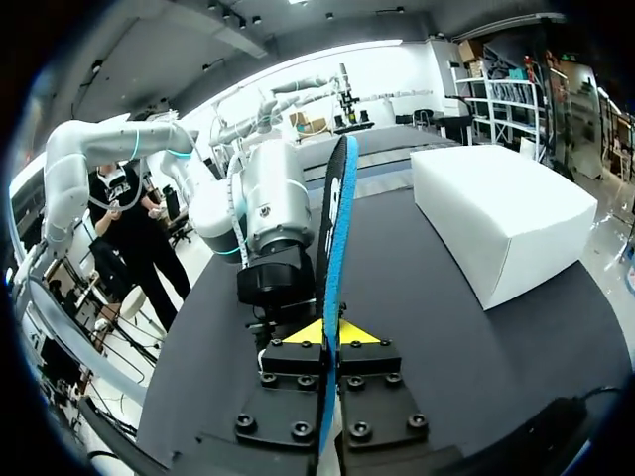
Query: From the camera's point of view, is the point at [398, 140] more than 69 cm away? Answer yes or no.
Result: Yes
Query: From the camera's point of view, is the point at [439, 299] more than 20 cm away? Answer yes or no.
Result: Yes
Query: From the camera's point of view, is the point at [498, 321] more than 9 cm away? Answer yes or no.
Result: Yes
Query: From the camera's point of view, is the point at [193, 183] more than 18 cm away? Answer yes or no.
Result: Yes
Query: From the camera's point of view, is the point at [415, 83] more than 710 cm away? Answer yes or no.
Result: No
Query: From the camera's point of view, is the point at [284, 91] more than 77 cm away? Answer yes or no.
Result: Yes
